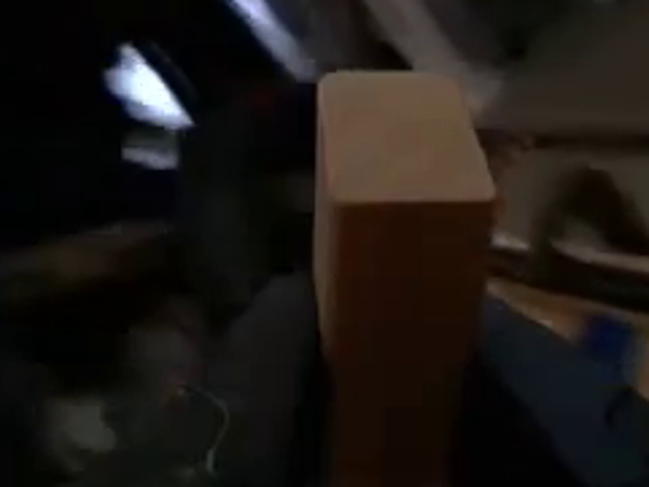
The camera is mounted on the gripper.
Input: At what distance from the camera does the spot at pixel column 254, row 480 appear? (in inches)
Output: Roughly 2.5 inches.
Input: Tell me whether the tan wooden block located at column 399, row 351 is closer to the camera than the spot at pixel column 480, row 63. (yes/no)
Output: yes
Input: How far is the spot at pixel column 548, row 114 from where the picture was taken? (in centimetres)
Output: Its depth is about 271.6 centimetres.
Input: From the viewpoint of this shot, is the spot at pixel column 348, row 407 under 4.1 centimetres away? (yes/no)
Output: no
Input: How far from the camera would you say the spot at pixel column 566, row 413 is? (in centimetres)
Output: It's roughly 7.4 centimetres from the lens.
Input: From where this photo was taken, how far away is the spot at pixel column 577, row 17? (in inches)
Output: It's 122.0 inches away.
